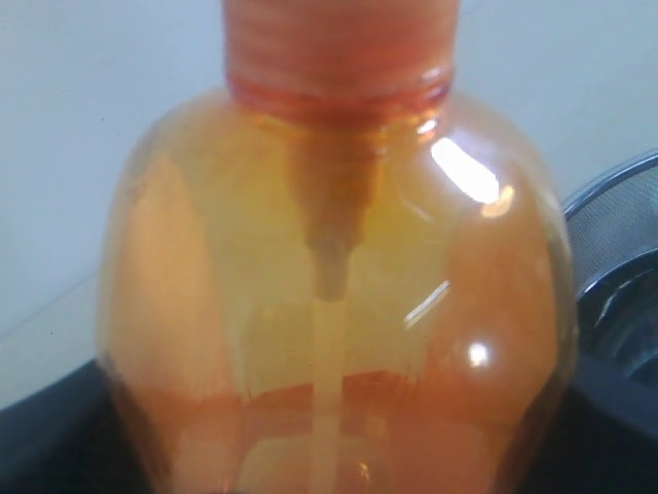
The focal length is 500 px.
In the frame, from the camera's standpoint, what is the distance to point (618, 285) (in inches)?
7.53

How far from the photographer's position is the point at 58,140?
0.38m

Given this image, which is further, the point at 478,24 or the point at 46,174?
the point at 478,24

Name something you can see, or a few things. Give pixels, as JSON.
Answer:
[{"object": "bottle", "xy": [339, 258]}]

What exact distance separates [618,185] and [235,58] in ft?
1.00

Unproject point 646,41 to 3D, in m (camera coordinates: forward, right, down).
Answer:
(0.409, 0.256, -0.146)

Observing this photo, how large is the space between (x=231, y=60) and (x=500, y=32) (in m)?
0.26

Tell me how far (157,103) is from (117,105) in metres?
0.03

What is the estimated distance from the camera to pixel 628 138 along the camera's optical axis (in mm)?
343

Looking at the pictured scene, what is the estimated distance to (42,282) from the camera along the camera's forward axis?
429 mm

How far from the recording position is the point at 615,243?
0.729 feet

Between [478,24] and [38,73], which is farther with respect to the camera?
[478,24]

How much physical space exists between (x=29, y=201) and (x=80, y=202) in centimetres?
3.6

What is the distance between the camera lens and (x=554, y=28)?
46.7cm

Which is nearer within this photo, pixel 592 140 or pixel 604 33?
pixel 592 140

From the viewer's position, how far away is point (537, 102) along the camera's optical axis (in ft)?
1.32

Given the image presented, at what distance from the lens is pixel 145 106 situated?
40.3cm

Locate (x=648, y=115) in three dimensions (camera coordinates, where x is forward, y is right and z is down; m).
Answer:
(0.351, 0.221, -0.074)
